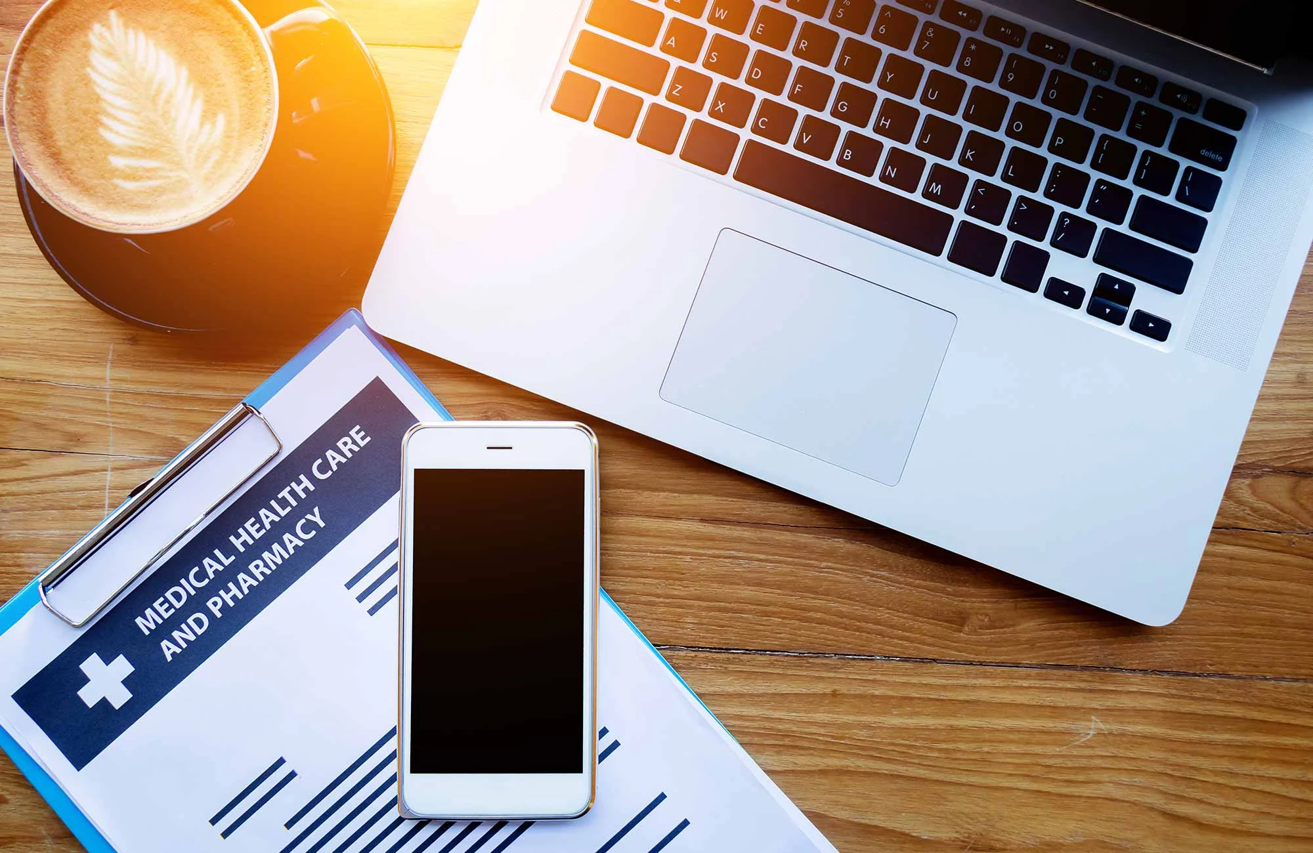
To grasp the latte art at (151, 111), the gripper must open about 4 cm.
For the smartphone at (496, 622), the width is 8 cm.
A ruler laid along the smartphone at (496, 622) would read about 16 cm.
